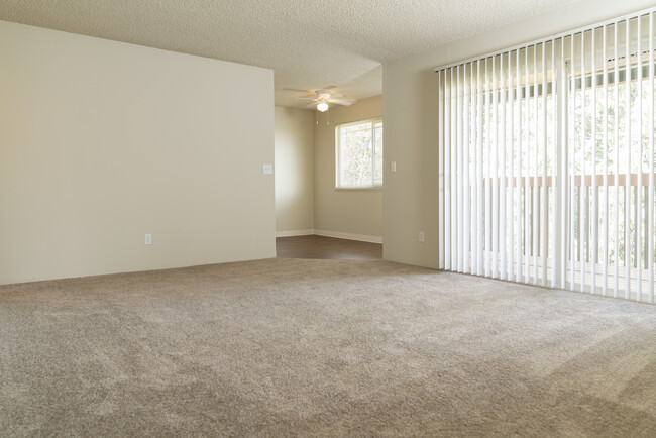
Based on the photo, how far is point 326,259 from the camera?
5.94 metres

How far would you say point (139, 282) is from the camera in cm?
445

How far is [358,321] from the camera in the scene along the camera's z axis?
3.04m

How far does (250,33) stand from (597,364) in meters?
4.15

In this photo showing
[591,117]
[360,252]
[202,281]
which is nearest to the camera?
[591,117]

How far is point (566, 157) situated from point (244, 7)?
3.09m

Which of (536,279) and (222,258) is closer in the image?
(536,279)

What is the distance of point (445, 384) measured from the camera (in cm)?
202

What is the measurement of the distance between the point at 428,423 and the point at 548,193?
306 cm

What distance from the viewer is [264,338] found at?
8.82 ft

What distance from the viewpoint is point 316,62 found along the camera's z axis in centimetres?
575

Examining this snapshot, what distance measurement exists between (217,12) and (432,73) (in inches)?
95.5

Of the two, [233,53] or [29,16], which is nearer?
[29,16]

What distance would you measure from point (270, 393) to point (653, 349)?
2.05 m

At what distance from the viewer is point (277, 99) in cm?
812

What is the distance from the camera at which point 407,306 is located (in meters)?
3.44

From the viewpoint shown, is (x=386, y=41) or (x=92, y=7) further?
(x=386, y=41)

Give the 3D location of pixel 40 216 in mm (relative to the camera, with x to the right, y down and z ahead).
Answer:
(-2803, -25, 4504)

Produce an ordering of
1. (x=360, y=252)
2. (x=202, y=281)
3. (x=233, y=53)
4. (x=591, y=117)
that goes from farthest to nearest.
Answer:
(x=360, y=252), (x=233, y=53), (x=202, y=281), (x=591, y=117)

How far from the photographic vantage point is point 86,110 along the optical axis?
475cm

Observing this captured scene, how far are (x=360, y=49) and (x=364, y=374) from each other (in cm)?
412

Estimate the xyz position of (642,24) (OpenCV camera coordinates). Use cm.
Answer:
(242, -149, 355)

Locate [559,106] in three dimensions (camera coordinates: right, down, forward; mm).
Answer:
(2022, -982, 4027)
